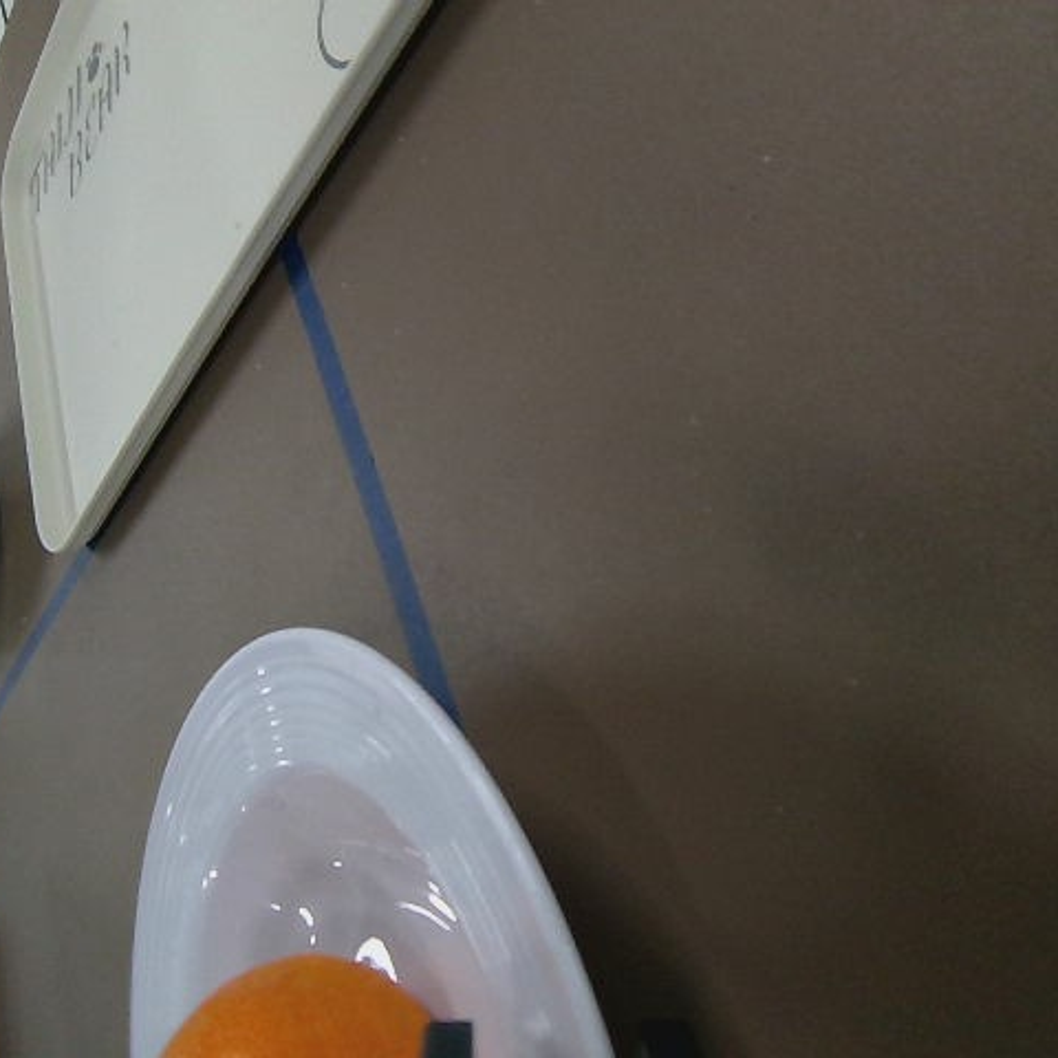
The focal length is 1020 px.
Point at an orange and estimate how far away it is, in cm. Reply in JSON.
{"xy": [300, 1003], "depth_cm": 18.9}
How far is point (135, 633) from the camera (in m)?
0.397
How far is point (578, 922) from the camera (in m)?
0.208
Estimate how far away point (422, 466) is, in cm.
26.3
